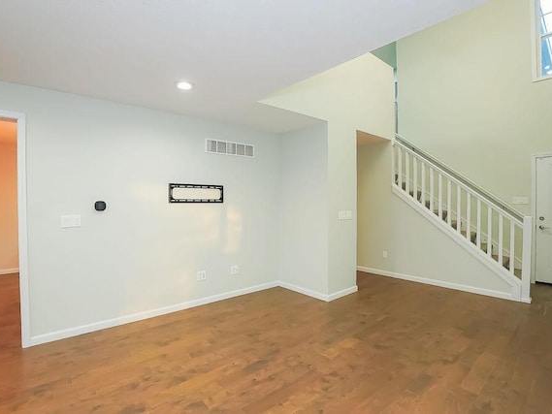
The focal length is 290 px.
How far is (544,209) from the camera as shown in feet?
14.9

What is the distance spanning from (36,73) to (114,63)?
0.78 m

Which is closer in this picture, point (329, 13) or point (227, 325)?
point (329, 13)

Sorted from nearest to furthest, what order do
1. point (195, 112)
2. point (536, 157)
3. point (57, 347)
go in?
point (57, 347) → point (195, 112) → point (536, 157)

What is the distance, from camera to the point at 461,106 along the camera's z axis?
5377 millimetres

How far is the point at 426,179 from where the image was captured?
18.0ft

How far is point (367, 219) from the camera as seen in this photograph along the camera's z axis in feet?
18.0

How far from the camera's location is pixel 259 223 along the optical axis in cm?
441

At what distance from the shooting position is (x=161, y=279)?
351 centimetres

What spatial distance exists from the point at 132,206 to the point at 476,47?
6.38 m

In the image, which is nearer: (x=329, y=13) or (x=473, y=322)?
(x=329, y=13)

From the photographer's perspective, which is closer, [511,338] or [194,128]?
[511,338]

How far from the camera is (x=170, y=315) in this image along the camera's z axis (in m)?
3.47

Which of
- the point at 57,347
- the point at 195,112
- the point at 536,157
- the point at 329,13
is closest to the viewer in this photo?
the point at 329,13

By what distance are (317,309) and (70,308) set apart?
2703mm

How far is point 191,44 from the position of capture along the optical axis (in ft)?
6.67

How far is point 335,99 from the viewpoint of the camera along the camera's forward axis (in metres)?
3.98

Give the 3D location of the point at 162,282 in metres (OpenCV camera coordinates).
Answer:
(-1.37, 0.92, 3.51)

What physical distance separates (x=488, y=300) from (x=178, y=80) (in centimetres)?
464

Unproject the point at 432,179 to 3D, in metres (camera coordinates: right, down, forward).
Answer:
(2.53, -0.44, 4.58)

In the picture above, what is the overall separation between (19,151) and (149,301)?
1982mm

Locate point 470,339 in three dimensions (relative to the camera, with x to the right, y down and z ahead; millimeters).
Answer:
(1890, 1293, 2745)

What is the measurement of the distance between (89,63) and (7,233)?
5.18 m
